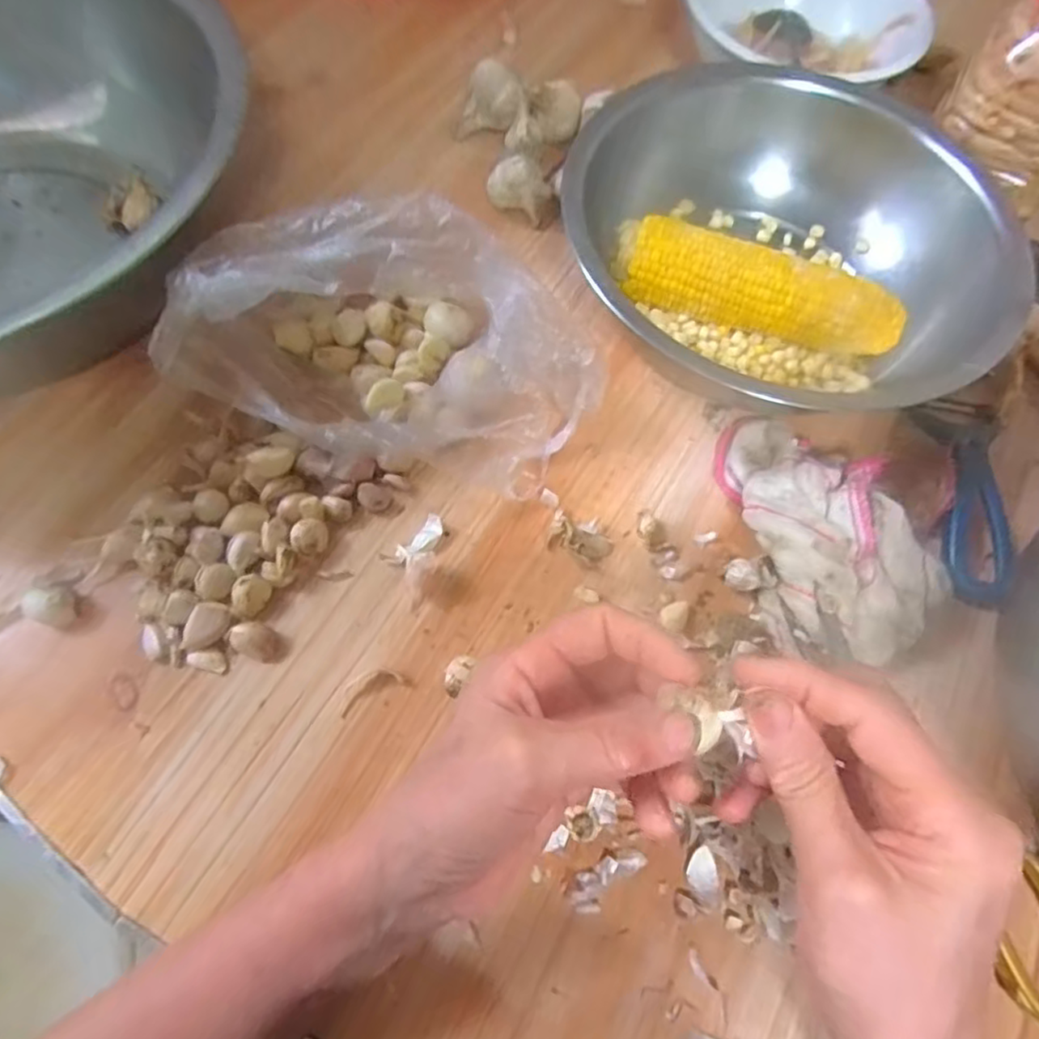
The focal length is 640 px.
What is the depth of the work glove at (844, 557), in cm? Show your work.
Edges: (782, 425), (782, 648)
Physical size: about 12.7 cm
Size in pixels = 648 - 425 = 223 px
Depth = focal length * physical size / size in pixels = 640 * 12.7 / 223 = 36.4 cm
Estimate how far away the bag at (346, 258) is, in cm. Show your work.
Edges: (196, 249), (579, 425)
Physical size: about 24.6 cm
Size in pixels = sqrt((579 - 196)^2 + (425 - 249)^2) = 422 px
Depth = focal length * physical size / size in pixels = 640 * 24.6 / 422 = 37.3 cm
